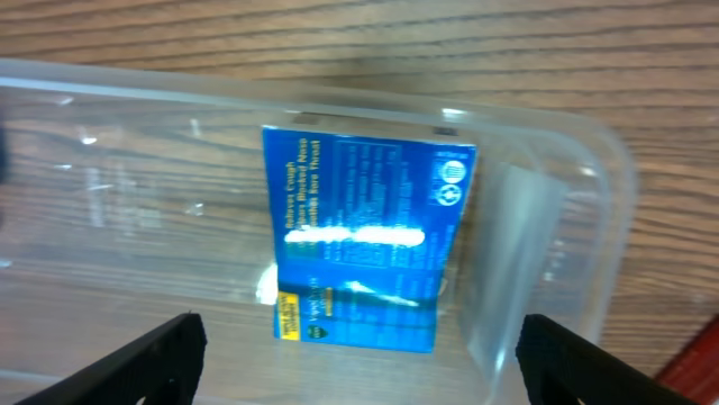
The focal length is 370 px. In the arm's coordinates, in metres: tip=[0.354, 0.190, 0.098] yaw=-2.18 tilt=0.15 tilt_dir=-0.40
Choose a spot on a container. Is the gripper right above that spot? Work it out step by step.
Container: pixel (136, 236)
Going straight down, the gripper lands at: (361, 243)
Gap right in the image: about -0.132 m
Gap up in the image: about -0.017 m
Image right, in the arm's axes = (cos(yaw), sin(yaw)) = (cos(-2.18), sin(-2.18)) = (-0.572, -0.820)
Image up, in the arm's axes = (-sin(yaw), cos(yaw)) = (0.820, -0.572)
Move = gap right * image right + gap up * image up = -0.132 * (-0.572, -0.820) + (-0.017) * (0.820, -0.572) = (0.062, 0.118) m
New position = tip + move = (0.354, 0.190) + (0.062, 0.118) = (0.416, 0.308) m
Length of the move = sqrt(0.062^2 + 0.118^2) = 0.133 m
Lined up (within 0.02 m)? 0.133 >= 0.02, so no
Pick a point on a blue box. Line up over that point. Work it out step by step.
Blue box: pixel (367, 192)
Going straight down, the gripper lands at: (361, 243)
Gap right in the image: about 0.003 m
Gap up in the image: about 0.023 m
Image right, in the arm's axes = (cos(yaw), sin(yaw)) = (cos(-2.18), sin(-2.18)) = (-0.572, -0.820)
Image up, in the arm's axes = (-sin(yaw), cos(yaw)) = (0.820, -0.572)
Move = gap right * image right + gap up * image up = 0.003 * (-0.572, -0.820) + 0.023 * (0.820, -0.572) = (0.017, -0.016) m
New position = tip + move = (0.354, 0.190) + (0.017, -0.016) = (0.371, 0.174) m
Length of the move = sqrt(0.017^2 + (-0.016)^2) = 0.023 m
Lined up already (within 0.02 m)? 0.023 >= 0.02, so no
